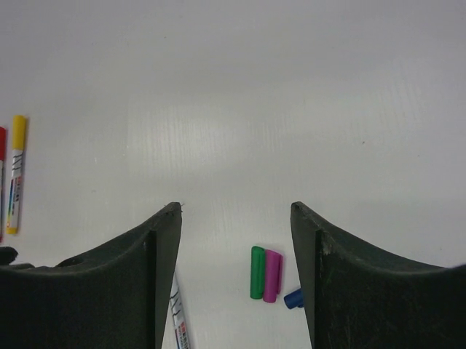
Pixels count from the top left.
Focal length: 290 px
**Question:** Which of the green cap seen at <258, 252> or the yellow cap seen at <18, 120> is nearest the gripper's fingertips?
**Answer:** That's the green cap.

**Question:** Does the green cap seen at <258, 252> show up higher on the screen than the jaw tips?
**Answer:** Nope.

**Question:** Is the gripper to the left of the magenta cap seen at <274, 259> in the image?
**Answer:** Yep.

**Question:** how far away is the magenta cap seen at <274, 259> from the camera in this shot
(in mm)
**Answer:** It's 232 mm away.

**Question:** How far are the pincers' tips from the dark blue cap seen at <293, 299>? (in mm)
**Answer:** Estimated at 120 mm.

